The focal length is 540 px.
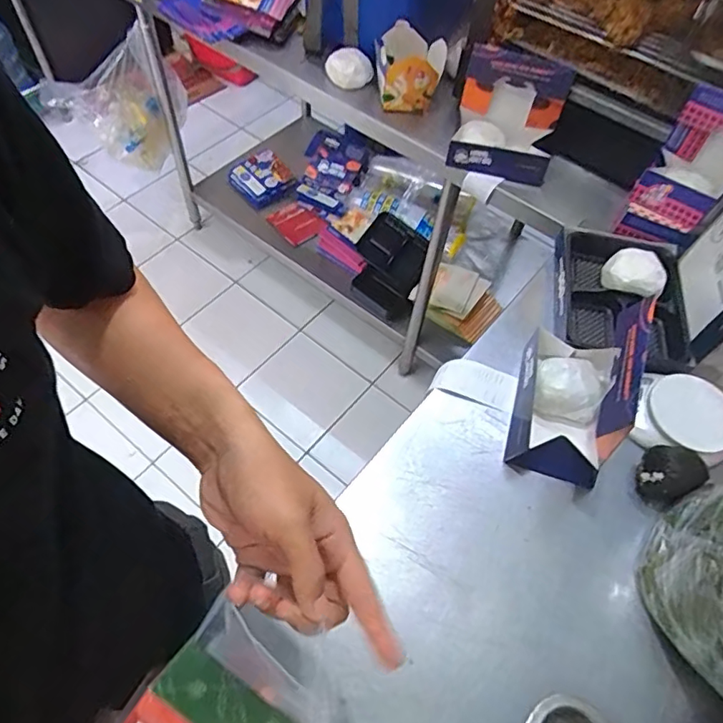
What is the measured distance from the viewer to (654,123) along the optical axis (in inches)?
33.97

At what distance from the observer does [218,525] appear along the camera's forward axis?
370mm

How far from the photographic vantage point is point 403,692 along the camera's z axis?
1.805 ft

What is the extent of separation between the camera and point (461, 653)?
568 millimetres

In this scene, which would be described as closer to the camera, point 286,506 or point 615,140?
point 286,506

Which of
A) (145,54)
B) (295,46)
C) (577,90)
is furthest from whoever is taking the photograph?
(145,54)

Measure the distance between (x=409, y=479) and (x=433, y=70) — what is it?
777 mm

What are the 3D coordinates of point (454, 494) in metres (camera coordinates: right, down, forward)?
(0.109, 0.156, 0.640)

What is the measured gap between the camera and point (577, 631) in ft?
1.903

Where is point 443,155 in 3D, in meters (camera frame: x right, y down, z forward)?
(0.150, -0.378, 0.997)

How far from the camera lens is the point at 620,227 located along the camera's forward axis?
2.833 ft

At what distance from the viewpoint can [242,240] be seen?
1.889 metres

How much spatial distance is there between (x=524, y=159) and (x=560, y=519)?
1.990ft

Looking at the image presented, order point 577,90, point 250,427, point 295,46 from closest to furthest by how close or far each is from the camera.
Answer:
point 250,427, point 577,90, point 295,46

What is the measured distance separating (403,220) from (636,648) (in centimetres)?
127.7

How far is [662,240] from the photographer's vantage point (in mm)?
825

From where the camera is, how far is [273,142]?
1996 millimetres

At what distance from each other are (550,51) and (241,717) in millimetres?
1059

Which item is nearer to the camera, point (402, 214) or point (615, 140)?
point (615, 140)

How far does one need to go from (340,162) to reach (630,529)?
1523 mm

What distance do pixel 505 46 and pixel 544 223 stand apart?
1.036 feet

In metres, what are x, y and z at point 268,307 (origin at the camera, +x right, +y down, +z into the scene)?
(-0.312, -0.182, 1.829)

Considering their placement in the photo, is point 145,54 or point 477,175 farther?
point 145,54
